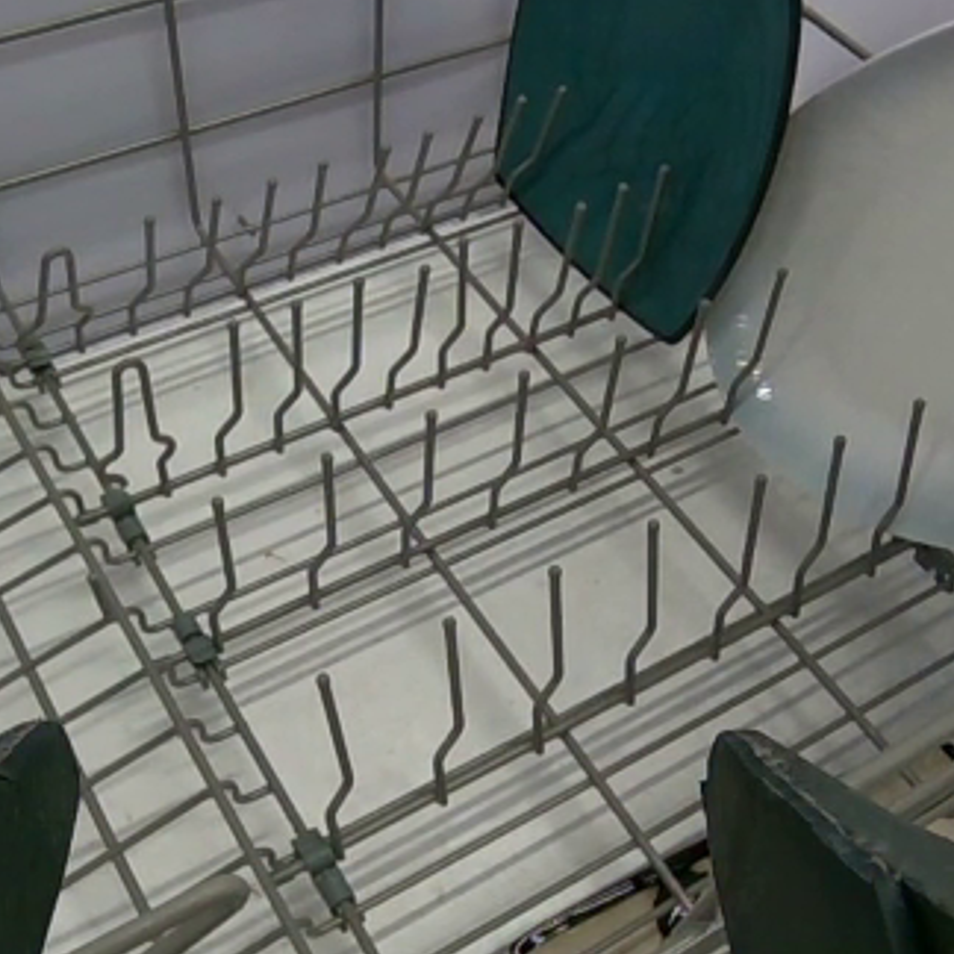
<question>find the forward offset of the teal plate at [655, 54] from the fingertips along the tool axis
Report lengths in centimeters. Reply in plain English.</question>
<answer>Still 42.4 cm.</answer>
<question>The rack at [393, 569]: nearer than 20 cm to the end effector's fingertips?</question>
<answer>No</answer>
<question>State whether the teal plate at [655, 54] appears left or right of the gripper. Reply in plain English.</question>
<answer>right</answer>
